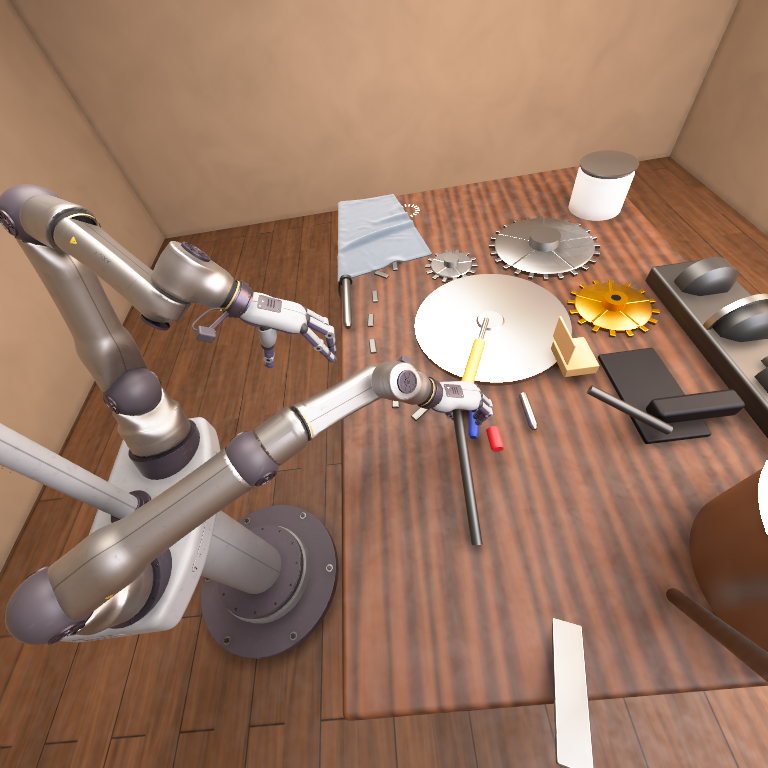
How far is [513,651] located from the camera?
0.655m

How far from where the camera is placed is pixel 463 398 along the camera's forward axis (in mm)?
782

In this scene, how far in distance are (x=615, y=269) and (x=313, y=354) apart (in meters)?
1.543

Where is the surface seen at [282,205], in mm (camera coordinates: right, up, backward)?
(-831, 1462, -3093)

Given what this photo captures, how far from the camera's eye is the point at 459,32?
2.325 meters

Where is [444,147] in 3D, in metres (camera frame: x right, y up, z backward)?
(0.454, 1.775, -2.835)

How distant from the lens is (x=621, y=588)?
2.262 feet

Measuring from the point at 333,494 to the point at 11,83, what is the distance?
2781 mm

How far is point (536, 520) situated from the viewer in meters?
0.777

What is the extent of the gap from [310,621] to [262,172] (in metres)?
2.974

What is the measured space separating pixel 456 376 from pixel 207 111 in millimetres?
2758

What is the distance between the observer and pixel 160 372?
7.490ft

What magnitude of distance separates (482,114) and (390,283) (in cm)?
220.7

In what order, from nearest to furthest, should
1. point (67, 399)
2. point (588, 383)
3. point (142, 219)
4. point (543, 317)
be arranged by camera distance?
point (588, 383), point (543, 317), point (67, 399), point (142, 219)

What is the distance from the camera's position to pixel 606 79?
2.571m

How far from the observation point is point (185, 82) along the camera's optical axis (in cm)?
242.0

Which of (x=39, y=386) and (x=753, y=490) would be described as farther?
(x=39, y=386)

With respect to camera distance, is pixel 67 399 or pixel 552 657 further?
pixel 67 399

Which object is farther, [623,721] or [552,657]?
[623,721]

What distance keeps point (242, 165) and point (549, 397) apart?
9.584 ft

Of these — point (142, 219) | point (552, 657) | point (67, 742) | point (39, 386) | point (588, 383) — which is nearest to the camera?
point (552, 657)

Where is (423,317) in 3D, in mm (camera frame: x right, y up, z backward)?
(120, 202, -1148)

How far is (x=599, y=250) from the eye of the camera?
125.3 centimetres
